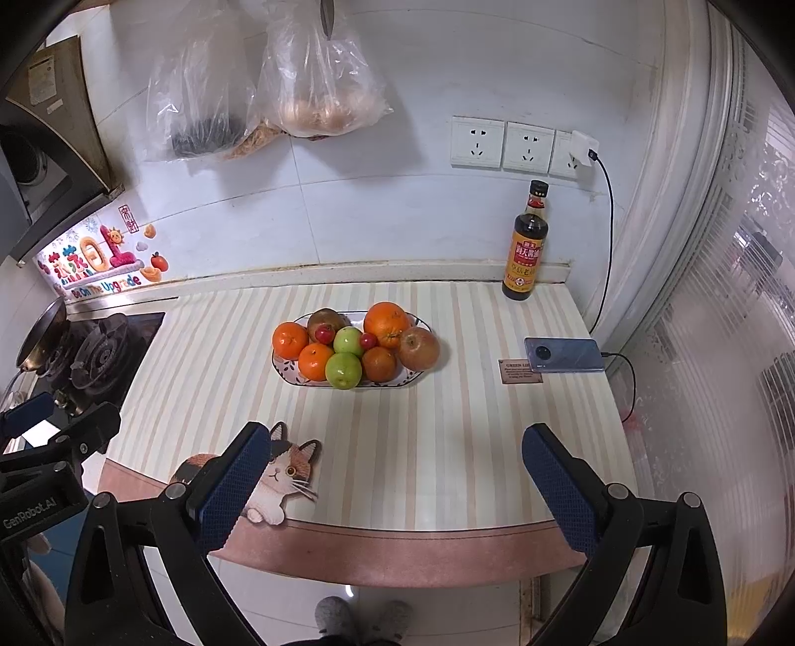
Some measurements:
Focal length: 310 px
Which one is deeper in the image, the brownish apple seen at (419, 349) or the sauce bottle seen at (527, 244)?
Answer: The sauce bottle.
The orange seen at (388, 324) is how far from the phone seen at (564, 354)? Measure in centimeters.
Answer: 32.1 centimetres.
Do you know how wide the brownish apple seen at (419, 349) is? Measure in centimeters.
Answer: 6.1 centimetres.
